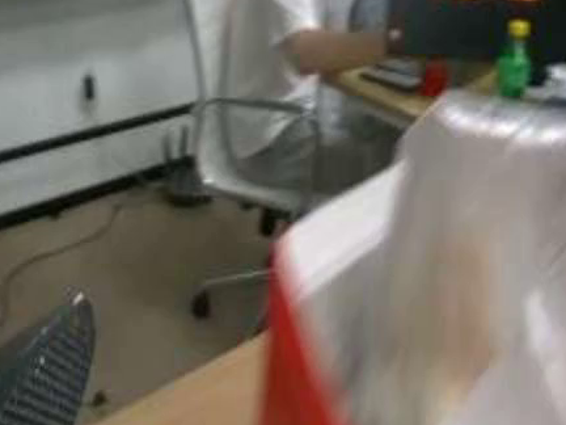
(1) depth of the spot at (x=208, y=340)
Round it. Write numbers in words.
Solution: seven feet
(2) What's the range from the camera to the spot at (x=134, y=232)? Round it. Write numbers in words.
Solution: eight feet
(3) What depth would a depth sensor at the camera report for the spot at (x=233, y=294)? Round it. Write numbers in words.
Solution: seven feet
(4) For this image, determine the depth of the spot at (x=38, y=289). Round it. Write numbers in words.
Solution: seven feet
